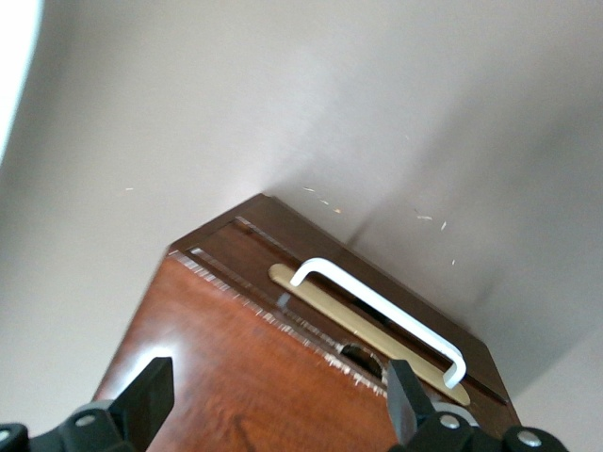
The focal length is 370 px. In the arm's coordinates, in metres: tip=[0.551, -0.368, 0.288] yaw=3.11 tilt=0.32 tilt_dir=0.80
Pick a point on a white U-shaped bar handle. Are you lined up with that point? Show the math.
White U-shaped bar handle: pixel (321, 266)
Where the gripper would land: (348, 204)
Offset right in the picture ≈ -0.006 m
Offset up in the picture ≈ -0.012 m
Picture right, in the arm's axes = (cos(yaw), sin(yaw)) = (cos(3.11), sin(3.11)) = (-1.000, 0.032)
Picture up, in the arm's axes = (-sin(yaw), cos(yaw)) = (-0.032, -1.000)
Move = offset right × picture right + offset up × picture up = -0.006 × (-1.000, 0.032) + (-0.012) × (-0.032, -1.000) = (0.006, 0.012) m
Target = tip + move = (0.551, -0.368) + (0.006, 0.012) = (0.557, -0.356) m
Distance to move = √(0.006² + 0.012²) = 0.013 m
Lined up (within 0.02 m)? 0.013 < 0.02, so yes
